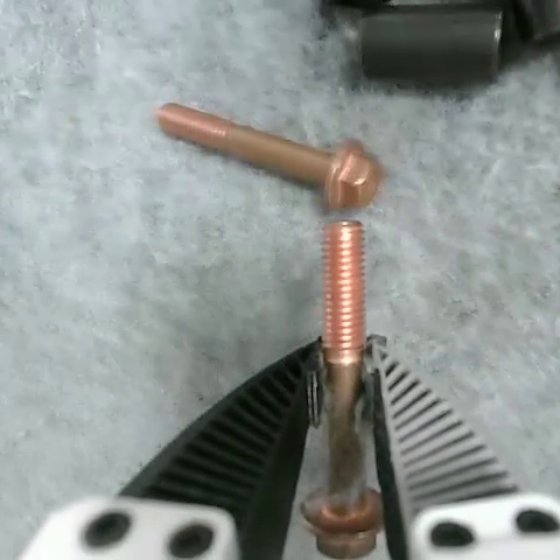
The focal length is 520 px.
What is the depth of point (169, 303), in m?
0.205
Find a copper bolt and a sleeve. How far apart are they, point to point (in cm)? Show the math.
Copper bolt: pixel (344, 281), depth ≈ 12.4 cm
Sleeve: pixel (432, 46), depth ≈ 12.8 cm
Offset in the image plane ≈ 6.1 cm
Depth offset = 12.8 - 12.4 = 0.4 cm
Total distance = √(offset in the image plane² + depth offset²) = √(6.1² + 0.4²) = 6.1 cm
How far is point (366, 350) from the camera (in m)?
0.125
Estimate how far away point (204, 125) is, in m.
0.168
